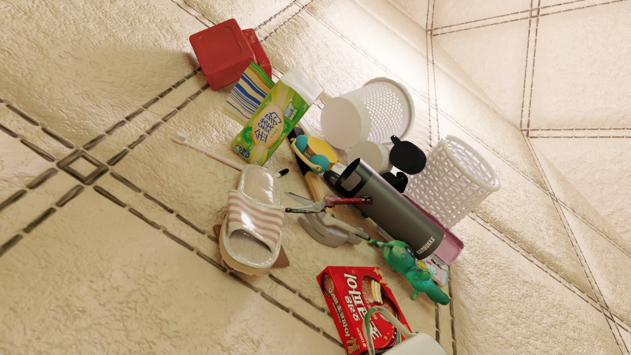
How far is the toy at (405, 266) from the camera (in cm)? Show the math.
Edge pixels: (368, 240), (449, 302)
Physical size across the line of sight ≈ 20.6 cm
Apparent size = √((449 − 368)² + (302 − 240)²) = 102 px
Focal length ≈ 450 px
Distance = focal length × physical size ÷ apparent size = 450 × 20.6 ÷ 102 = 90.9 cm
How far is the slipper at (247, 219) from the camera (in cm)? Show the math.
Edge pixels: (254, 164), (248, 274)
Physical size across the line of sight ≈ 18.9 cm
Apparent size = √((254 − 248)² + (274 − 164)²) = 110 px
Distance = focal length × physical size ÷ apparent size = 450 × 18.9 ÷ 110 = 77.3 cm
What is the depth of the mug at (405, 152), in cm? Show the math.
Edge pixels: (391, 149), (425, 166)
Physical size across the line of sight ≈ 9.4 cm
Apparent size = √((425 − 391)² + (166 − 149)²) = 38 px
Distance = focal length × physical size ÷ apparent size = 450 × 9.4 ÷ 38 = 111.3 cm
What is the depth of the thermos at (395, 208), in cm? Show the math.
Edge pixels: (343, 170), (435, 249)
Physical size across the line of sight ≈ 25.7 cm
Apparent size = √((435 − 343)² + (249 − 170)²) = 121 px
Distance = focal length × physical size ÷ apparent size = 450 × 25.7 ÷ 121 = 95.6 cm
